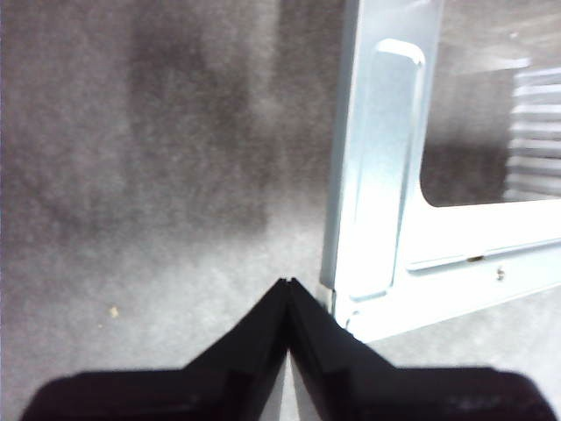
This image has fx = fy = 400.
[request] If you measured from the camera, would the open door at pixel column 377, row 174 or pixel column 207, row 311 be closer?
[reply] The open door at pixel column 377, row 174 is nearer.
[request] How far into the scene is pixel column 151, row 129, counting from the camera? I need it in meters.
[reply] About 0.12 meters from the camera.
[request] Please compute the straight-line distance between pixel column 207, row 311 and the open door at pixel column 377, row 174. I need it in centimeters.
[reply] Somewhere around 9 centimeters.
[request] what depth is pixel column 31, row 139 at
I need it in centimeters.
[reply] That's 11 centimeters.
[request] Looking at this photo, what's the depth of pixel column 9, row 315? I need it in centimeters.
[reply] Its depth is about 12 centimeters.
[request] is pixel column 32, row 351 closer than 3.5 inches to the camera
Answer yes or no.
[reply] no
